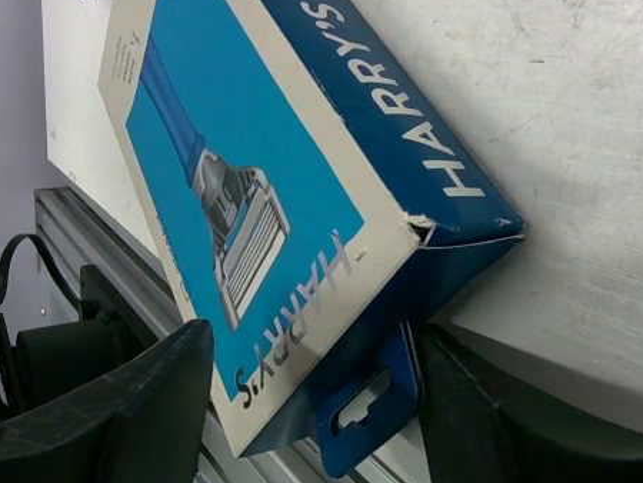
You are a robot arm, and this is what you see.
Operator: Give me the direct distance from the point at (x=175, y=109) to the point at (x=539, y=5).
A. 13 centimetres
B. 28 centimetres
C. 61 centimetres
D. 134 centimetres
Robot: A
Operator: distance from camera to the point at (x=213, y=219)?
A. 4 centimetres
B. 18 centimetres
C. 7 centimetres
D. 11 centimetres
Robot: B
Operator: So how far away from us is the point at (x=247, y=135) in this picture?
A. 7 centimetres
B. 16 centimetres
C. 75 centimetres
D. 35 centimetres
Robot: B
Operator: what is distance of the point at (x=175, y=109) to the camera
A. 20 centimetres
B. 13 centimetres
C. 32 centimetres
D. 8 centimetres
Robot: A
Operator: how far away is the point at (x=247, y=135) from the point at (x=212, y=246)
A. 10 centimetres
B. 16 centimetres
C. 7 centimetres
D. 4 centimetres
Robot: D
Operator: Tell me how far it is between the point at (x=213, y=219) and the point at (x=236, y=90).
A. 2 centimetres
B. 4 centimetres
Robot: B
